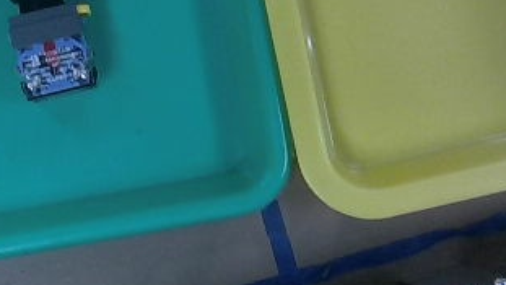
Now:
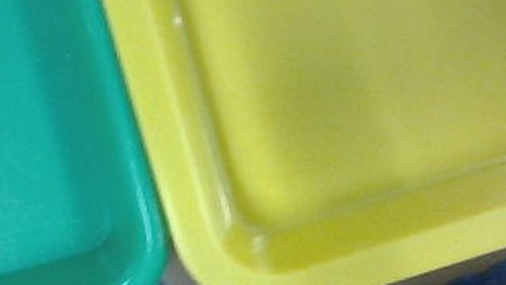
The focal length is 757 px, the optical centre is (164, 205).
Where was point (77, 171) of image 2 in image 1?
[222, 111]
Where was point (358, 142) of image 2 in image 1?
[429, 106]
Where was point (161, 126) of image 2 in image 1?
[296, 75]
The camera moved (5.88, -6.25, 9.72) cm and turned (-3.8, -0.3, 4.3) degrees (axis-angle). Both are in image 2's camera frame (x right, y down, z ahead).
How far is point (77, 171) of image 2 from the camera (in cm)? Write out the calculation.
Same point in image 1: (222, 111)
Lens distortion: small
Without the rotation = (222, 111) rotated by (3.8, 0.3, -4.3) degrees = (217, 55)
Shift in x = 217 - 77 = 140 px
Pixels from centre = 217 - 164 = 53 px
Depth = (focal length * move right - pixels from centre * move ahead) / shift = (757 * 5.88 - 53 * 9.72) / 140 = (4451.16 - 515.16) / 140 = 3936 / 140 = 28.1 cm
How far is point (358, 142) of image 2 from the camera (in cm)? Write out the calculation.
Same point in image 1: (429, 106)
Lens distortion: small
Without the rotation = (429, 106) rotated by (3.8, 0.3, -4.3) degrees = (426, 34)
Shift in y = 34 - 142 = -108 px
Pixels from centre = 34 - 205 = -171 px
Depth = (focal length * move down - pixels from centre * move ahead) / shift = (757 * (-6.25) - (-171) * 9.72) / (-108) = (-4731.25 - (-1662.12)) / (-108) = -3069.13 / (-108) = 28.4 cm
